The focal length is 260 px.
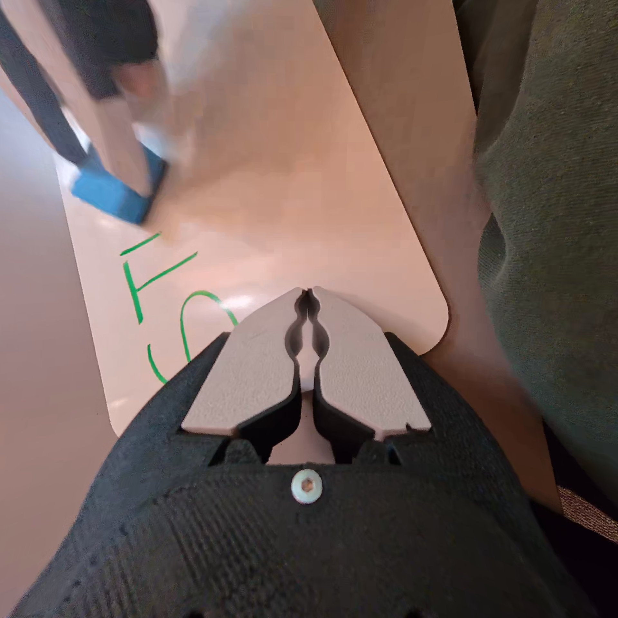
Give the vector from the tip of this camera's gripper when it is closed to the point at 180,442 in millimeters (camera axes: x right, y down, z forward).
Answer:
(-30, 40, -83)

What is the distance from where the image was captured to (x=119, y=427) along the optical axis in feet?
0.60

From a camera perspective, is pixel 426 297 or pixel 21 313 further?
pixel 21 313

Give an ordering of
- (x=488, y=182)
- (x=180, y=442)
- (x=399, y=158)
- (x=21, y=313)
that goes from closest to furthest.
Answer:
(x=180, y=442), (x=488, y=182), (x=399, y=158), (x=21, y=313)

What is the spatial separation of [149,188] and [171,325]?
9.0 centimetres

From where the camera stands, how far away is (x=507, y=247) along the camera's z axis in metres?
0.10

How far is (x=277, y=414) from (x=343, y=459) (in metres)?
0.09

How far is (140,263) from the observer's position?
186 mm

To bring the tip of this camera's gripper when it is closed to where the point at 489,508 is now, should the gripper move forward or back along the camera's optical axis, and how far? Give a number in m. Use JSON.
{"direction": "back", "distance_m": 0.094}

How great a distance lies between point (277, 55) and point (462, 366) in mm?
214

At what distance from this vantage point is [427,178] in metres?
0.14

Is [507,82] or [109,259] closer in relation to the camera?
[507,82]

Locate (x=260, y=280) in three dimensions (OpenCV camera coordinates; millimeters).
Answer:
(-30, -18, 159)

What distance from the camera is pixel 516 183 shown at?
99mm

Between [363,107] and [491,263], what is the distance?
0.11 metres

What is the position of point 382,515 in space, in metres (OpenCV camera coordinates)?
(0.013, 0.037, 0.046)

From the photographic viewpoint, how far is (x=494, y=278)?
114mm

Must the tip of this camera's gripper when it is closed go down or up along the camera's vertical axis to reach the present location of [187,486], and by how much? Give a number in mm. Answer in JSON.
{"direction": "down", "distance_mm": 43}

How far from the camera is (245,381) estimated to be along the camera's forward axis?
76 mm

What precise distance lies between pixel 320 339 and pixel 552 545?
12.4cm

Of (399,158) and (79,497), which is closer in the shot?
(399,158)

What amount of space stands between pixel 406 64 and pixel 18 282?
0.33 m

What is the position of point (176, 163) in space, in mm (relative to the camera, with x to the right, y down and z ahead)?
(-92, -102, 182)

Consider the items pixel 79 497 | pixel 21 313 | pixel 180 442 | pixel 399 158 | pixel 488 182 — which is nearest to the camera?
pixel 180 442

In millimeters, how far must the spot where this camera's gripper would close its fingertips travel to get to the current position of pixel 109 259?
160

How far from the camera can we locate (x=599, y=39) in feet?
0.24

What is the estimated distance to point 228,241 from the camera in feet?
0.55
